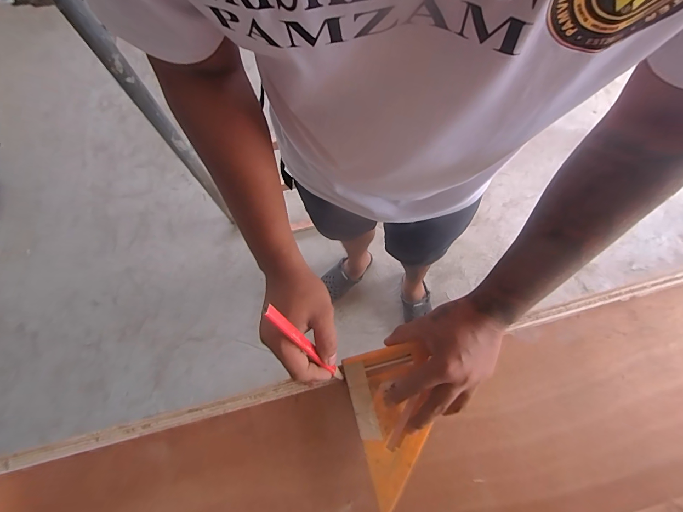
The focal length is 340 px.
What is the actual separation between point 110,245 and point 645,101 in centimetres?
164.6

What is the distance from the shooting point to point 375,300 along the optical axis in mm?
1347

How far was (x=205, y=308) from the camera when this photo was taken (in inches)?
52.78

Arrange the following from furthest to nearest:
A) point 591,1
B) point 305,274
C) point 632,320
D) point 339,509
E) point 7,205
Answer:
1. point 7,205
2. point 632,320
3. point 339,509
4. point 305,274
5. point 591,1

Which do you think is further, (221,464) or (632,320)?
(632,320)

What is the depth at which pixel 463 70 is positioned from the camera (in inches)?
8.61

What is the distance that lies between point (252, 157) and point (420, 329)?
27.7cm

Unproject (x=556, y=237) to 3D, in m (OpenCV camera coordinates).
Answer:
(0.215, -0.019, 0.335)

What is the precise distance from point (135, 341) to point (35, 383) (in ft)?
1.195

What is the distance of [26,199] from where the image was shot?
1407mm

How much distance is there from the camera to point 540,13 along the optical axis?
0.568ft

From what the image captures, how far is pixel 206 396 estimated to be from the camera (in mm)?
1166

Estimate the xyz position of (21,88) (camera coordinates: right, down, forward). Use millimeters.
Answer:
(-1533, -802, 1606)

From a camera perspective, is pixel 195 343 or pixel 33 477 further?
pixel 195 343

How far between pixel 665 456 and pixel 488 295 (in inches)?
12.92

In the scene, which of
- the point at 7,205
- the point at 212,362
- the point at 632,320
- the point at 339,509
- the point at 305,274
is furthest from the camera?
the point at 7,205

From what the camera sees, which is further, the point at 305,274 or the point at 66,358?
the point at 66,358

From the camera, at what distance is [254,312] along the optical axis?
1.311 m

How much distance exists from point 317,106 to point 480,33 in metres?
0.142

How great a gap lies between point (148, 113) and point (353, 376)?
76.0cm

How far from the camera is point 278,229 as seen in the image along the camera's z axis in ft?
1.214

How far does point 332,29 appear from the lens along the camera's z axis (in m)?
0.216

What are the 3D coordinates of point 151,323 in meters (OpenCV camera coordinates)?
(-0.746, 0.265, 1.311)
